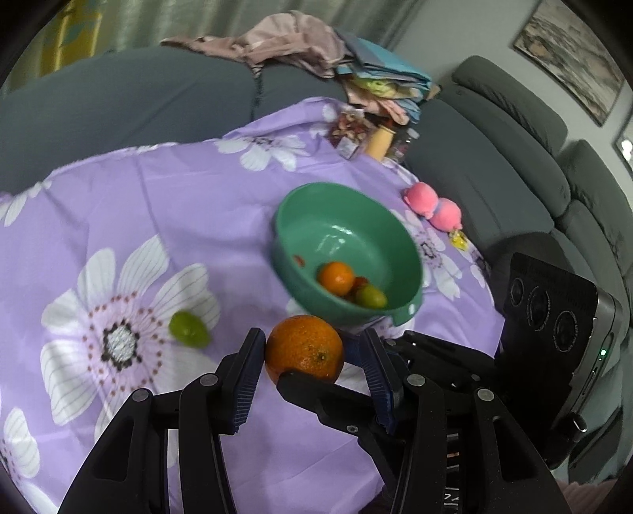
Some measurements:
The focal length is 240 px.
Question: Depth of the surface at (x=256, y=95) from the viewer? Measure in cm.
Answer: Somewhere near 46.0 cm.

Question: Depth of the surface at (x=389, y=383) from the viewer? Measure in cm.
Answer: Somewhere near 7.5 cm.

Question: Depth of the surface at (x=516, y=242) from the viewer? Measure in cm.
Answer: Somewhere near 54.3 cm.

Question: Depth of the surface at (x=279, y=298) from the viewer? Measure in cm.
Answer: Somewhere near 25.9 cm.

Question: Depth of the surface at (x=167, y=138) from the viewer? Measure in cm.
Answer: Somewhere near 39.4 cm.

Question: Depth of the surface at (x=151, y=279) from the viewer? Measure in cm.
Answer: Somewhere near 21.1 cm.

